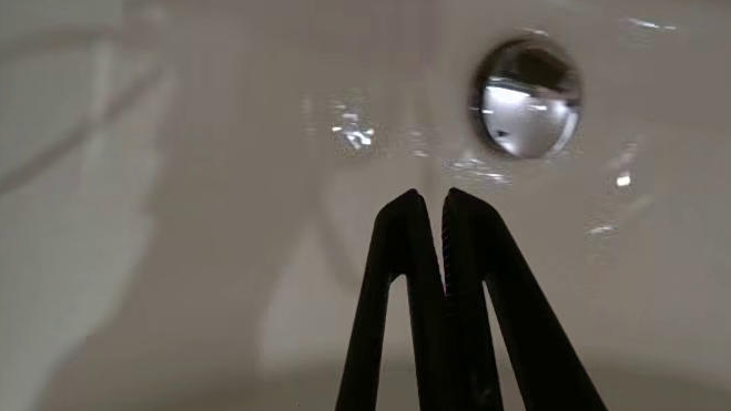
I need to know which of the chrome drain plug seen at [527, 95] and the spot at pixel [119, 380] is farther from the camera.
The chrome drain plug seen at [527, 95].
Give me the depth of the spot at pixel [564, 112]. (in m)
Approx. 0.404 meters.
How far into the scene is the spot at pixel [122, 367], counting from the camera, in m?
Approx. 0.307 meters.
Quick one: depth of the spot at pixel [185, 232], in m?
Approx. 0.324 meters.
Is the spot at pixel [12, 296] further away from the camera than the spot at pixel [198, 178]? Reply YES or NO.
NO.
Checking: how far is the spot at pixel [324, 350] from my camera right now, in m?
Approx. 0.356 meters.
